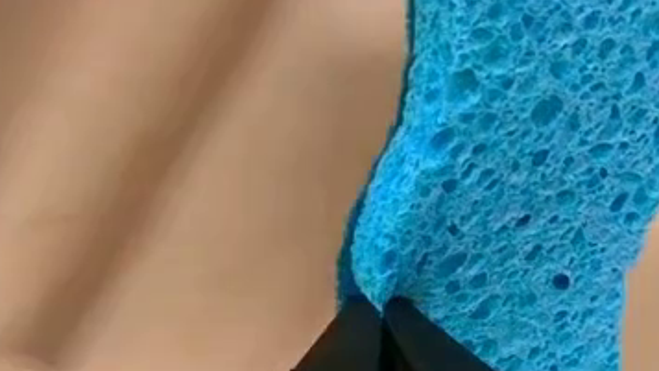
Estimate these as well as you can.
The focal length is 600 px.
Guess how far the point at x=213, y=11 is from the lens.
6.5 inches
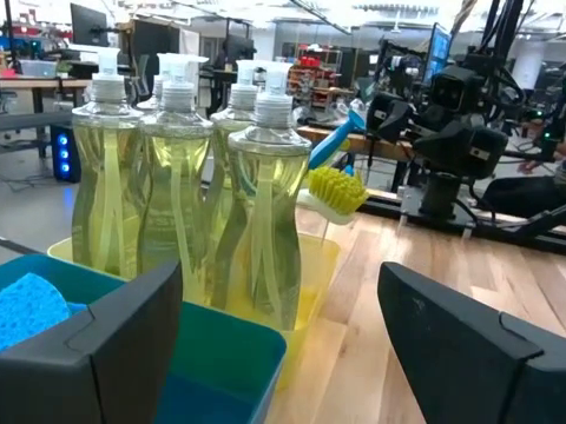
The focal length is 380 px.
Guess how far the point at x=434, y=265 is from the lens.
21.6 inches
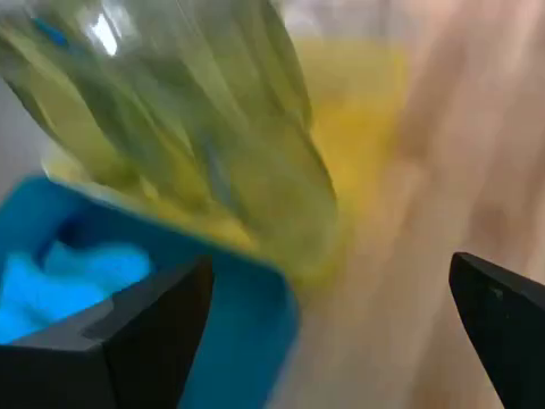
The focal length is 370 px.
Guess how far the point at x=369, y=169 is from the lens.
11.9 inches
